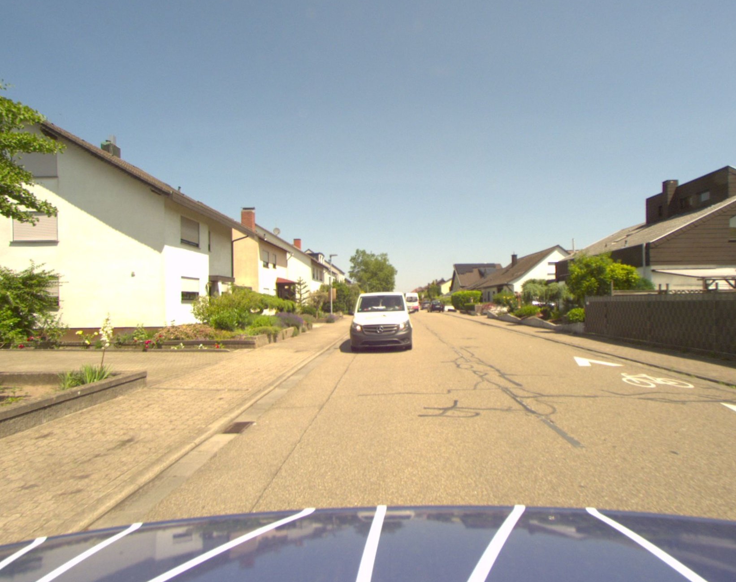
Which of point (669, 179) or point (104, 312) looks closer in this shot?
point (104, 312)

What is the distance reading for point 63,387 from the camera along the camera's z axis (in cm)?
680

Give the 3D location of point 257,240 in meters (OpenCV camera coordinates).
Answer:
(-7.76, -3.56, 29.29)

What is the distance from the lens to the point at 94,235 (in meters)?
17.5

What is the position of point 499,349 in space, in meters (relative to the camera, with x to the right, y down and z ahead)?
(3.93, 1.76, 11.96)

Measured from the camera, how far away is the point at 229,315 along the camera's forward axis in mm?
15769

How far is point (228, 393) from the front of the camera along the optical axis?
753 centimetres

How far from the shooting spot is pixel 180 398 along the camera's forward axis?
284 inches

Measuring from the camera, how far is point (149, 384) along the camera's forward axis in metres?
8.49

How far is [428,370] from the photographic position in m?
8.90

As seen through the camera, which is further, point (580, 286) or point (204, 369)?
point (580, 286)

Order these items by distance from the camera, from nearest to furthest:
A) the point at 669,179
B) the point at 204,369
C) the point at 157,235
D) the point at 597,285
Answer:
the point at 204,369, the point at 597,285, the point at 157,235, the point at 669,179

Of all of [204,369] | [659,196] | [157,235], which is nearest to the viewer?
[204,369]

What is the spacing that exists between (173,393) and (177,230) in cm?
1251

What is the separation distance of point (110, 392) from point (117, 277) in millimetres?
12789

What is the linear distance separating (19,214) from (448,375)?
733 cm

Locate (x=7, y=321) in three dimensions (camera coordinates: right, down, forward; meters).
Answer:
(-12.64, 1.10, 14.81)

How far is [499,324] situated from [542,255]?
22418mm

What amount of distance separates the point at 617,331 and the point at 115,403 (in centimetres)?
1414

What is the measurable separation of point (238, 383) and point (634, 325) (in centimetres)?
1196

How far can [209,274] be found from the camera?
70.0 ft

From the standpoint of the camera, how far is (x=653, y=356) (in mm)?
9866

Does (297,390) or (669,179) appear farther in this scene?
(669,179)
